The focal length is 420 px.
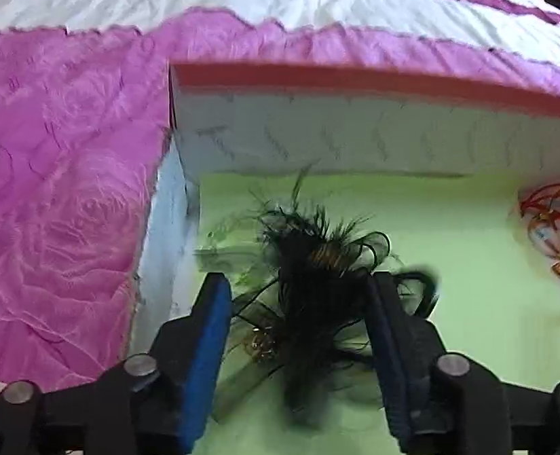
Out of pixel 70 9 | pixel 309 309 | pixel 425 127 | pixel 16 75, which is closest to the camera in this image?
pixel 309 309

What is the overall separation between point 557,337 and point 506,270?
4.8 centimetres

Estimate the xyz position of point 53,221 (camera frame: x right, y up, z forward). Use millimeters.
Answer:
(-118, 1, 195)

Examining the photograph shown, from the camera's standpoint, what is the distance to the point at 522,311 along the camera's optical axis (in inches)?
7.28

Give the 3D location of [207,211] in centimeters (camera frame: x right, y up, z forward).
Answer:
(-3.8, 0.8, 21.5)

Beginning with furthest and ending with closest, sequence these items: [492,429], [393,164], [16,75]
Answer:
[16,75] → [393,164] → [492,429]

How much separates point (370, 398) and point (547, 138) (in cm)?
17.0

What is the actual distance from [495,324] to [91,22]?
505 mm

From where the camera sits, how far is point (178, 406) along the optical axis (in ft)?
0.239

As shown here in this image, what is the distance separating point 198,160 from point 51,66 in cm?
24.8

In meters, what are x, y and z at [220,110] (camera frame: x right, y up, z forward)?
(-0.026, 0.051, 0.177)

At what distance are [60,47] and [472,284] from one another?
1.403 feet

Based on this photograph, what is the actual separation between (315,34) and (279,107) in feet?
0.911

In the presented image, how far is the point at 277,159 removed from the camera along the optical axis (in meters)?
0.205

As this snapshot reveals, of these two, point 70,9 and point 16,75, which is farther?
point 70,9

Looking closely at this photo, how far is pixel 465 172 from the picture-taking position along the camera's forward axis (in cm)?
21.9

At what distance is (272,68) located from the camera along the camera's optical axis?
164mm

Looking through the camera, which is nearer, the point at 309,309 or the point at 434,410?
the point at 434,410

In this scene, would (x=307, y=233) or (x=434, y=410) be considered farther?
(x=307, y=233)

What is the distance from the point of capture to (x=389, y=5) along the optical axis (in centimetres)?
56.0

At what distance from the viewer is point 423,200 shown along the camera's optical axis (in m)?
0.222

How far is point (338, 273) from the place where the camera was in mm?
143

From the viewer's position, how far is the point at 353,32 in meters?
0.425
